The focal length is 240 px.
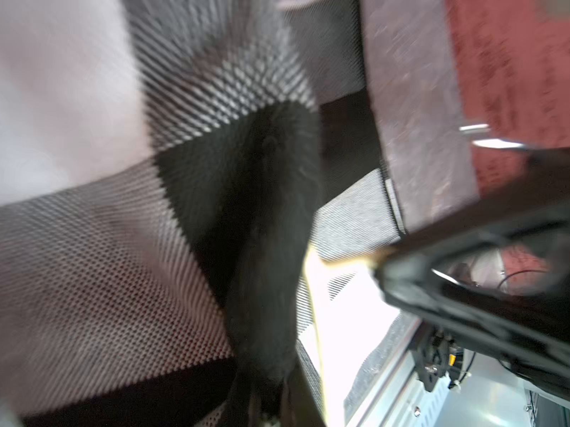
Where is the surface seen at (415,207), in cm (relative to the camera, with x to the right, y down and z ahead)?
(17.6, -0.8, 33.6)

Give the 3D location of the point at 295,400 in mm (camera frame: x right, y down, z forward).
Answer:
(3, 46, 64)

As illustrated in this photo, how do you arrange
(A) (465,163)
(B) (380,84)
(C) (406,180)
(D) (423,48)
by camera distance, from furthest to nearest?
(A) (465,163) > (D) (423,48) > (C) (406,180) > (B) (380,84)

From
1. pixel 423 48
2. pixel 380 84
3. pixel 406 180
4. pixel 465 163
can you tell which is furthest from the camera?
pixel 465 163

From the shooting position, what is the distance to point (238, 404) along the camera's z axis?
0.062 metres

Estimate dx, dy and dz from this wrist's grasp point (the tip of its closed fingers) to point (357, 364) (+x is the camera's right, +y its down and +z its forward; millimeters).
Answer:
(76, 88, 143)

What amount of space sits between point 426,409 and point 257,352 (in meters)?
0.365

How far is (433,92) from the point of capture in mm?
390

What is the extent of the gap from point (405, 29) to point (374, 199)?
249 mm

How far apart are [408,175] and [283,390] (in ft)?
1.046

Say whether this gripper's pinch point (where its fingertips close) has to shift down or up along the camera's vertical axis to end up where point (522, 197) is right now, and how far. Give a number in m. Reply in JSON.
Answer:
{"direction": "up", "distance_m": 0.054}

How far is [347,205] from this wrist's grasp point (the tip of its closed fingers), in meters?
0.163

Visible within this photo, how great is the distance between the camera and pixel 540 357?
76mm

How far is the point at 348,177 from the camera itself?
0.234 m

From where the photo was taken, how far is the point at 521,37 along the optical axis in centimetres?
43.3

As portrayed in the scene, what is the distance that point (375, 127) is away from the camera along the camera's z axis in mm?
257

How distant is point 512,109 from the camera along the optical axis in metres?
0.471

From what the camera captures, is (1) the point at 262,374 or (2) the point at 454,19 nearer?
(1) the point at 262,374

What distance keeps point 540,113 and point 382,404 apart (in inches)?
20.85

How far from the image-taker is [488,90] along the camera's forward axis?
484 millimetres

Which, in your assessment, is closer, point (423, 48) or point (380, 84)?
point (380, 84)

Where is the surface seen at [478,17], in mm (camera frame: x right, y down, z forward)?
(353, -336, 459)

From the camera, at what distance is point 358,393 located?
0.793 ft

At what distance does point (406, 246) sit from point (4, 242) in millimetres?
140

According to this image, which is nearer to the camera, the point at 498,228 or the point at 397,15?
the point at 498,228

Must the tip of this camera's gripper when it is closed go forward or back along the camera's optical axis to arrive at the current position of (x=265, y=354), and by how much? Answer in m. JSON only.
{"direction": "back", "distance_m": 0.017}

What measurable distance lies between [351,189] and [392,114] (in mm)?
139
